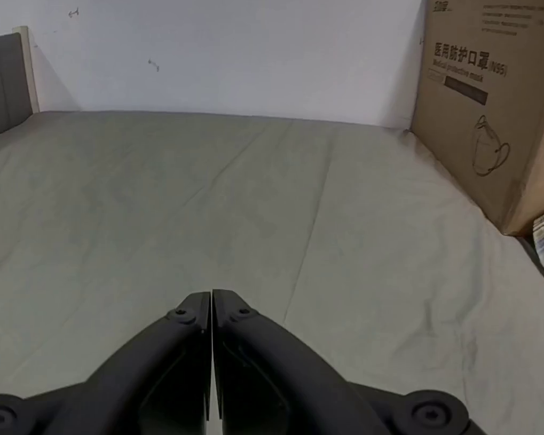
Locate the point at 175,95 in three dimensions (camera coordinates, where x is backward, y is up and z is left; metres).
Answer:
(-0.962, 0.426, 0.334)

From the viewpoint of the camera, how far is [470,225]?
520 mm

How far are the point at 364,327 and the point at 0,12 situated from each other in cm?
162.0

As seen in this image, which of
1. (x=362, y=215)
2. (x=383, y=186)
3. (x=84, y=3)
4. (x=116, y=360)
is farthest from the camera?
(x=84, y=3)

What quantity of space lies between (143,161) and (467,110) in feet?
2.60

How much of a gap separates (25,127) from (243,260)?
985 millimetres

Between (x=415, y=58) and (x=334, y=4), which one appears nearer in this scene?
(x=334, y=4)

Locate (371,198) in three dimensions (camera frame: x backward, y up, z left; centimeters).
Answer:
(-57.6, 3.1, -19.4)

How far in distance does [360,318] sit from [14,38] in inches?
54.72

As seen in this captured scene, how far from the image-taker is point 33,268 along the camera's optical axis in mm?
334

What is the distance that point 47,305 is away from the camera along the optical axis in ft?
0.97

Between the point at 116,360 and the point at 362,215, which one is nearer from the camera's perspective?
the point at 116,360

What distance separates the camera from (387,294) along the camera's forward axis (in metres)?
0.38

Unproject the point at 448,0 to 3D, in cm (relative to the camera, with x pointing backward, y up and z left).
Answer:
(-62.0, 56.4, -53.6)

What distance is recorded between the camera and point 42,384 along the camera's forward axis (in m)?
0.22

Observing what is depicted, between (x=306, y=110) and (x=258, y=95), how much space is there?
0.17 meters

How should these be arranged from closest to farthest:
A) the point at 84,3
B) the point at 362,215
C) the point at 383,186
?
the point at 362,215 → the point at 383,186 → the point at 84,3

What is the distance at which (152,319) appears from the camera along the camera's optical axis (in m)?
0.32

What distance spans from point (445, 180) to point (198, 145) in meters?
0.62

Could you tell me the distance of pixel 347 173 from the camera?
0.65 metres

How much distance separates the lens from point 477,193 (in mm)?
606

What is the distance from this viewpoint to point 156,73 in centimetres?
91.6

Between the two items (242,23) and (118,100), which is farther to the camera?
(118,100)
